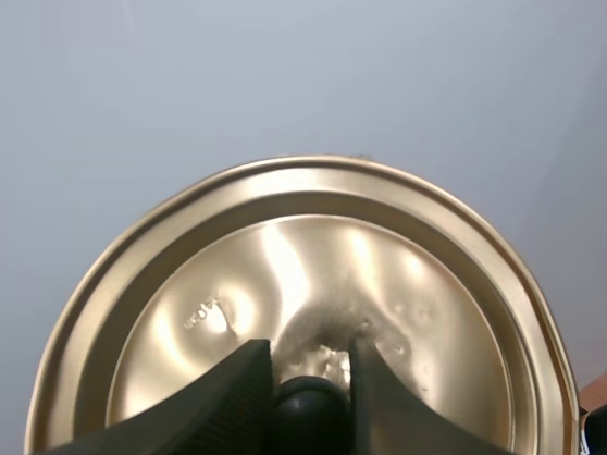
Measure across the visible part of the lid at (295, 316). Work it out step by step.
Physical size: about 15.7 cm
Opposite edges: (74, 293), (561, 344)
Size in the image = sqrt((561 - 74)^2 + (344 - 293)^2) = 490 px
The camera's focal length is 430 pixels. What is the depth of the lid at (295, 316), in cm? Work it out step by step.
Depth = focal length * physical size / size in the image = 430 * 15.7 / 490 = 13.8 cm
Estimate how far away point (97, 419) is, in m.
0.136
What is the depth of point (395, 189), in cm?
14.6
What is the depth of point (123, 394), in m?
0.141
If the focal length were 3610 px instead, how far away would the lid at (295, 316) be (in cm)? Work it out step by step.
Depth = focal length * physical size / size in the image = 3610 * 15.7 / 490 = 115.7 cm
